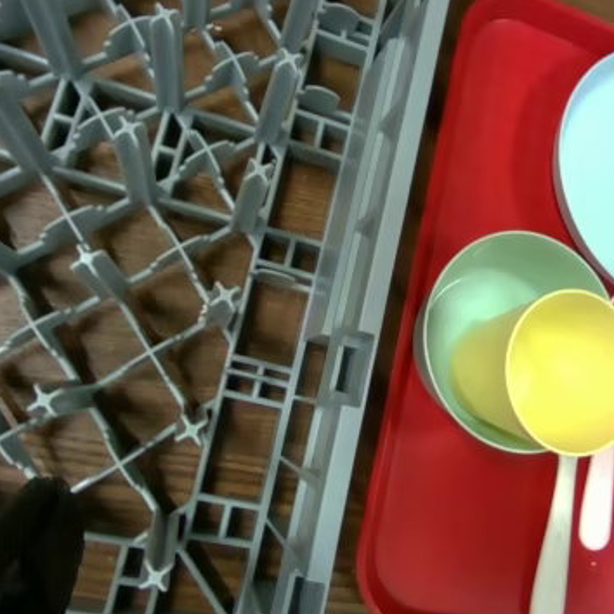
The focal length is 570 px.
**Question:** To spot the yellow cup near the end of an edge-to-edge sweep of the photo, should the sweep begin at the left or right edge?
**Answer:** left

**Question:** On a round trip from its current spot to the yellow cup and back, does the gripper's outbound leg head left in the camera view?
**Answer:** no

